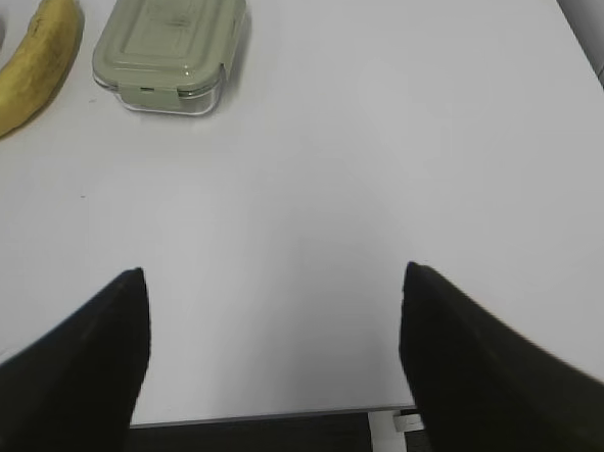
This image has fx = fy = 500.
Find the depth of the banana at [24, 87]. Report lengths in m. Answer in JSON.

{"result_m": 0.408}

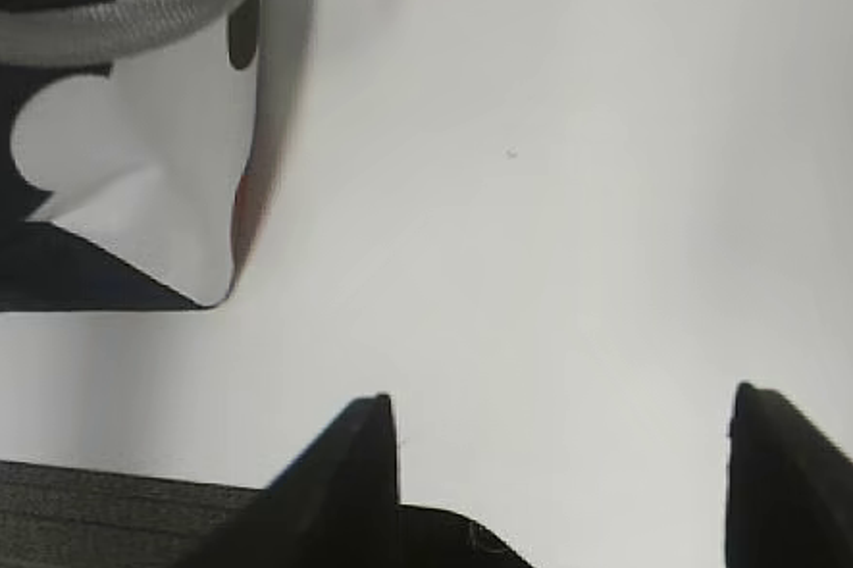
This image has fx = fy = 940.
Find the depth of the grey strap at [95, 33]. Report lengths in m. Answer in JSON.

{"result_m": 0.256}

